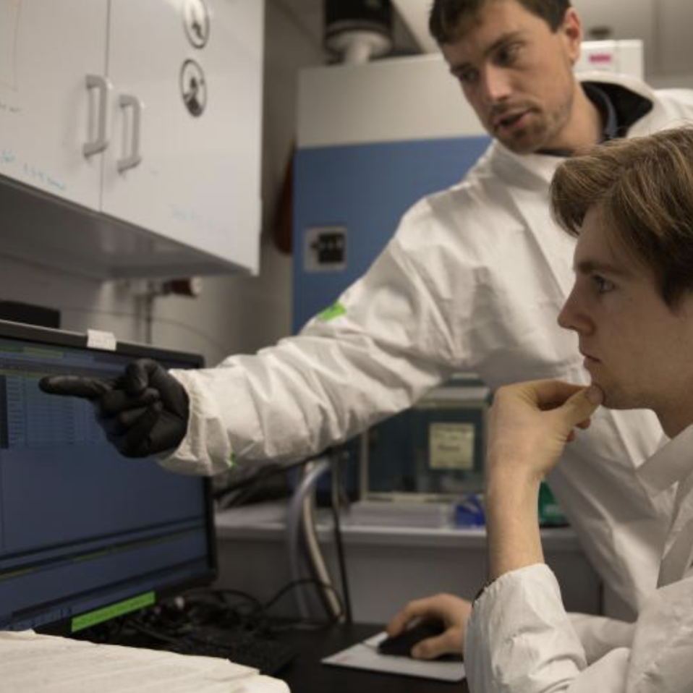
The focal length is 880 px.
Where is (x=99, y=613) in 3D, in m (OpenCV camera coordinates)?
(-0.31, 0.34, 1.11)

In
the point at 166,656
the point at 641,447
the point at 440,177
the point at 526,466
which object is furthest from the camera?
the point at 440,177

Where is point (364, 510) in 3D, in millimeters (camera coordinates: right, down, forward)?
(39, 364, 1945)

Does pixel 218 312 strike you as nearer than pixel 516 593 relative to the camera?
No

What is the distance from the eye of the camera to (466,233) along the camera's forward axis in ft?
4.96

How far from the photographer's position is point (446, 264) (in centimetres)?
148

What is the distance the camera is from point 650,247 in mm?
845

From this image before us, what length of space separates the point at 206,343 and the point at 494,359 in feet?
3.82

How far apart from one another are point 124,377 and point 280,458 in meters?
0.34

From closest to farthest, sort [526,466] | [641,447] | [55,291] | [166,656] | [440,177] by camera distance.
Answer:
[166,656]
[526,466]
[641,447]
[55,291]
[440,177]

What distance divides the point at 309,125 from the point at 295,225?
0.97 feet

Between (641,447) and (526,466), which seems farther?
(641,447)

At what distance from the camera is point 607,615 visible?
1.51 m

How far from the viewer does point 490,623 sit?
0.83 metres

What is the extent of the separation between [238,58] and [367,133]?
2.38ft

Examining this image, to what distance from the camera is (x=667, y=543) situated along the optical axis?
3.13 feet

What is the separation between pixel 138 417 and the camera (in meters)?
1.02

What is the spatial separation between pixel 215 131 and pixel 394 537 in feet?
2.76

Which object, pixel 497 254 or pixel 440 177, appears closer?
pixel 497 254

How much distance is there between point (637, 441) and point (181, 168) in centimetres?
87

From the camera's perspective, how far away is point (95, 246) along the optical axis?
1.58 meters

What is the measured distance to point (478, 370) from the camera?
152 cm

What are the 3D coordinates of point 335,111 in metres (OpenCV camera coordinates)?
(-0.03, -0.65, 2.41)
